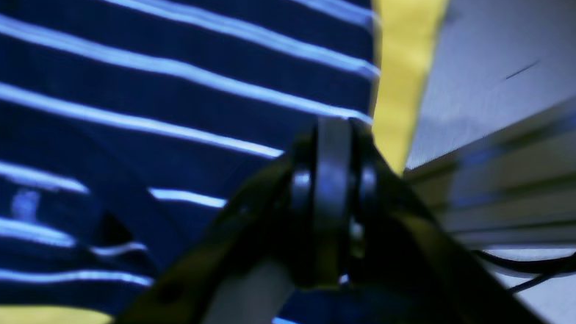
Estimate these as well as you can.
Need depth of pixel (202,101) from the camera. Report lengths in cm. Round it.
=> Roughly 22 cm.
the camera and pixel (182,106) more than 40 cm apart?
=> No.
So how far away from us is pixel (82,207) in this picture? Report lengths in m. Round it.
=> Roughly 0.20 m.
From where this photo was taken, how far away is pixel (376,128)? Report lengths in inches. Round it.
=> Roughly 9 in.
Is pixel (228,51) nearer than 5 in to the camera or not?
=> No.
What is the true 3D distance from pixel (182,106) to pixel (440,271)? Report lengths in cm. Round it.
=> Roughly 18 cm.
